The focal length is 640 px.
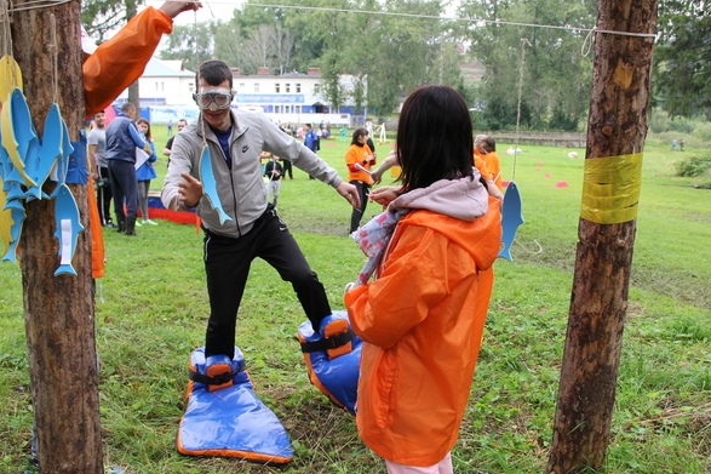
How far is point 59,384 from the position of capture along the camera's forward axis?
2.42m

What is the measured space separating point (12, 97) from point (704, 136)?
52542 millimetres

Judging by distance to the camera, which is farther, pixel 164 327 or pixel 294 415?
pixel 164 327

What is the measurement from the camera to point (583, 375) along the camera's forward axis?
2779 millimetres

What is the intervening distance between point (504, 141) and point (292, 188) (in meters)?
25.7

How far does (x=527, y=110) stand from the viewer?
2078 inches

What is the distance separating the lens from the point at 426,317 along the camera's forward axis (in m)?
2.15

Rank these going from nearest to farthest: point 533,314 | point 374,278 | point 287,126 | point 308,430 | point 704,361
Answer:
point 374,278
point 308,430
point 704,361
point 533,314
point 287,126

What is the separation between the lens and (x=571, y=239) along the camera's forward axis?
10686 mm

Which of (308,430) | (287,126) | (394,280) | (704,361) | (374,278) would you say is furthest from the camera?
(287,126)

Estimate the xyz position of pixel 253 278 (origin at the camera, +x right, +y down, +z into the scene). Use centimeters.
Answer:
(-112, 45, 703)

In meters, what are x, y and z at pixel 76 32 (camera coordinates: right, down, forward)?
(-1.04, -0.76, 2.39)

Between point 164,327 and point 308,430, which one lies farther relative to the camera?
point 164,327

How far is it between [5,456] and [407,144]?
2.39 m

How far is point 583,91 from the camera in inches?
2135

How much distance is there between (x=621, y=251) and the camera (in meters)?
2.66

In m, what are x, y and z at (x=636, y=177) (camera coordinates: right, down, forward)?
(1.14, -0.24, 2.63)

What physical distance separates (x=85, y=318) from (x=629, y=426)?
9.28 ft

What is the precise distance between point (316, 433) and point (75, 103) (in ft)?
6.97

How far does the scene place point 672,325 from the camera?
17.7 feet

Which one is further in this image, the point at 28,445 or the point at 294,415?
the point at 294,415

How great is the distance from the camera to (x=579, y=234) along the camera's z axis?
110 inches

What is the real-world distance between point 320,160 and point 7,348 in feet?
8.02
